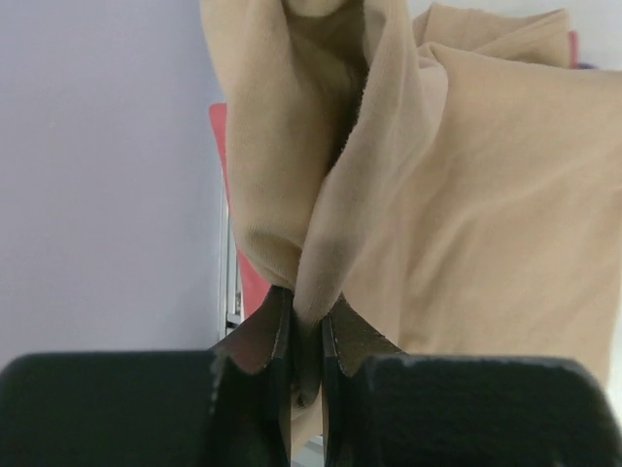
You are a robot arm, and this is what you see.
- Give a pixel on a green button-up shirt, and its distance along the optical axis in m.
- I don't see any green button-up shirt in this image.
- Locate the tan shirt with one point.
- (466, 224)
